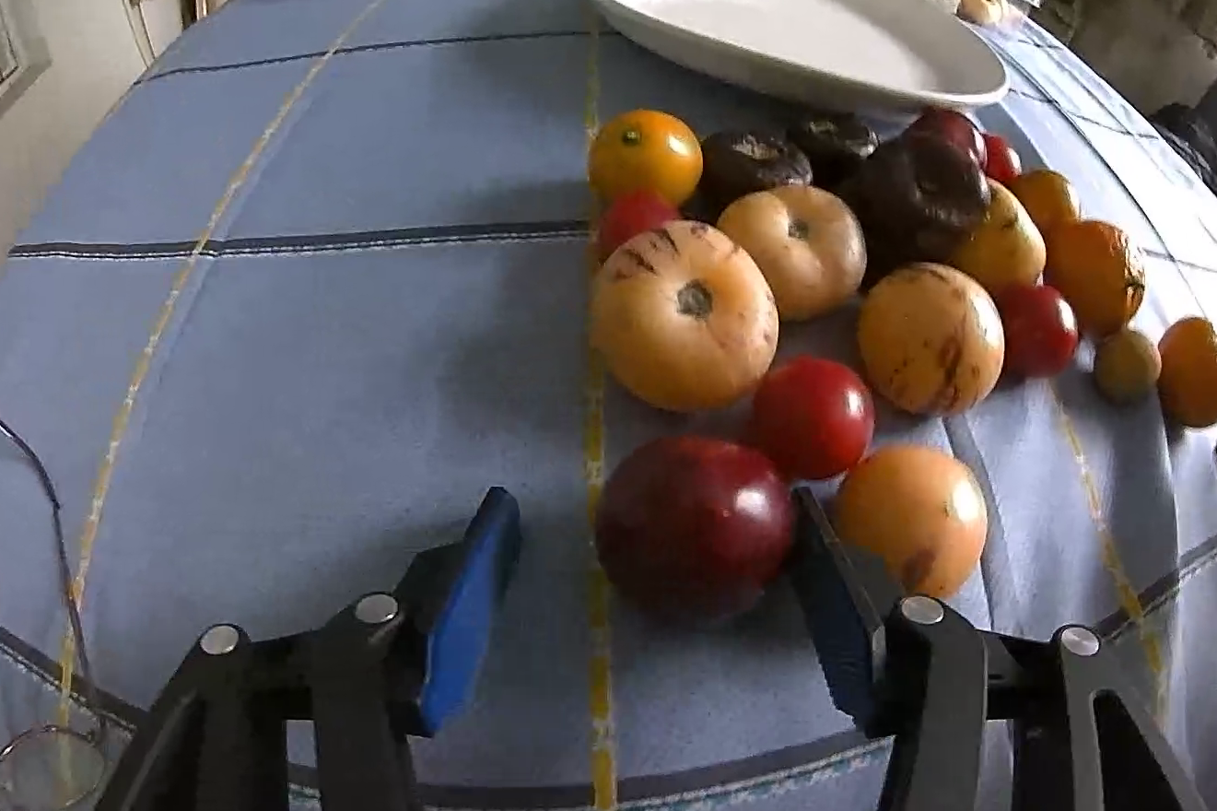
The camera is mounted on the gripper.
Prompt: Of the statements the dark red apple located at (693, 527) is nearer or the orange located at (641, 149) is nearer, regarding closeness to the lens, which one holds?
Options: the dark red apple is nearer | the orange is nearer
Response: the dark red apple is nearer

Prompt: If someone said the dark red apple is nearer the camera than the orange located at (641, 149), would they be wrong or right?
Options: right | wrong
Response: right

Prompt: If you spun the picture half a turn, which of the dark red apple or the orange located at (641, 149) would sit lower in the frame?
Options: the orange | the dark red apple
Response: the orange

